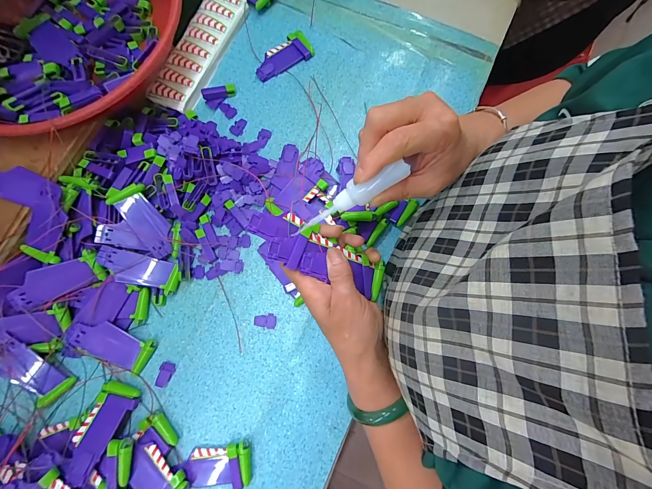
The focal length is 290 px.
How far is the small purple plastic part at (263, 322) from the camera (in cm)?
35.7
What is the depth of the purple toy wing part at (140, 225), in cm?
35.0
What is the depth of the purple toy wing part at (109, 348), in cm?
33.5
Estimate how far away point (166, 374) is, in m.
0.335
